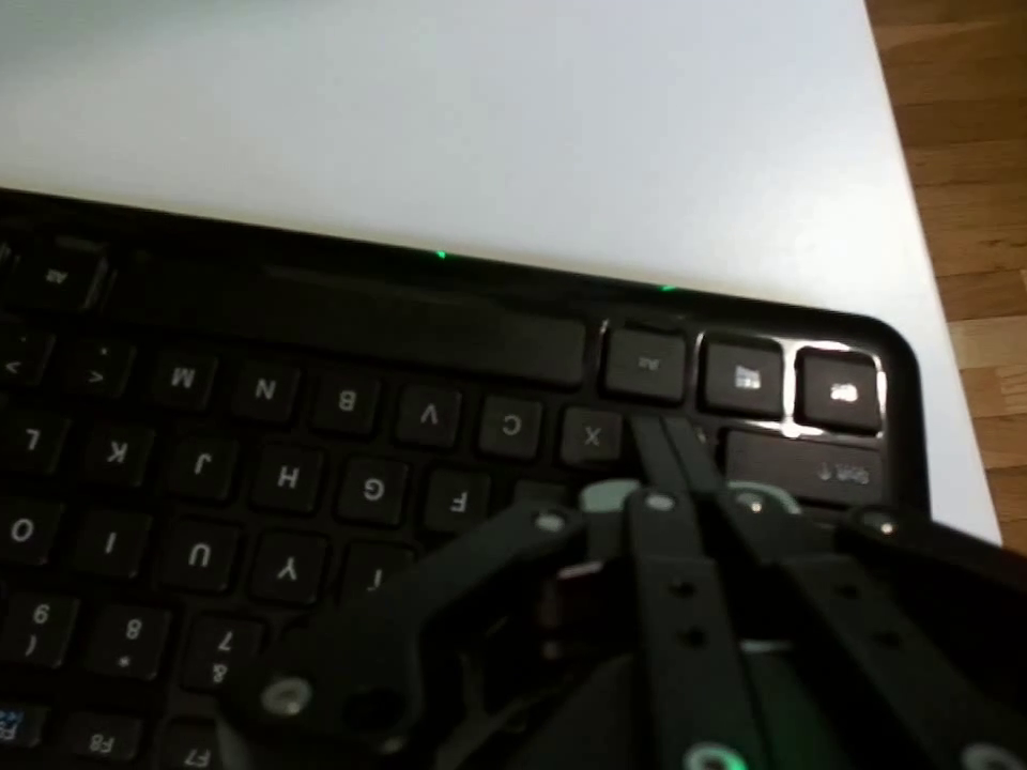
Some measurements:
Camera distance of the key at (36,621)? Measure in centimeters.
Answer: Estimated at 16.0cm.
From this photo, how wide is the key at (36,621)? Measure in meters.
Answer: Something like 0.014m.
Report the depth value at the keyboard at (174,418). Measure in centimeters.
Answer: Somewhere near 17.7cm.
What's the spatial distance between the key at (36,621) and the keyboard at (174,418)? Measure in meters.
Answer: About 0.049m apart.
